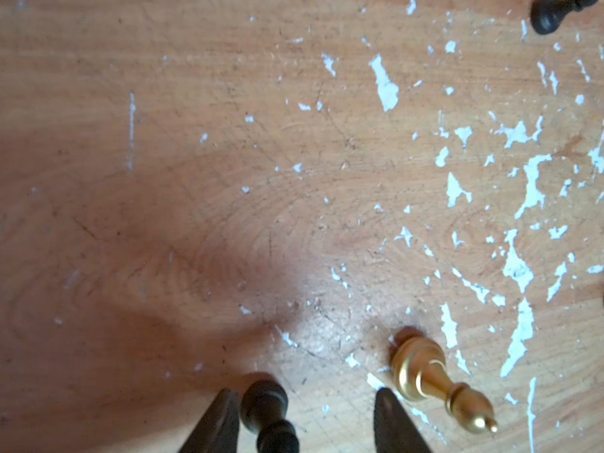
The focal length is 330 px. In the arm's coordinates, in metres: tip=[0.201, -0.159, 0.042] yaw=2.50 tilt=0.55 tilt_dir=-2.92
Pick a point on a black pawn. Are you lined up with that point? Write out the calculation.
Black pawn: at (268, 425)
Where the gripper would land: (276, 360)
Offset right in the image ≈ -0.007 m
Offset up in the image ≈ -0.012 m
Image right, in the arm's axes = (cos(yaw), sin(yaw)) = (cos(2.50), sin(2.50)) = (-0.801, 0.598)
Image up, in the arm's axes = (-sin(yaw), cos(yaw)) = (-0.598, -0.801)
Move = offset right * image right + offset up * image up = -0.007 * (-0.801, 0.598) + (-0.012) * (-0.598, -0.801) = (0.013, 0.005) m
Target = tip + move = (0.201, -0.159) + (0.013, 0.005) = (0.214, -0.154) m
Distance to move = sqrt(0.013^2 + 0.005^2) = 0.014 m
Lined up (within 0.02 m)? 0.014 < 0.02, so yes
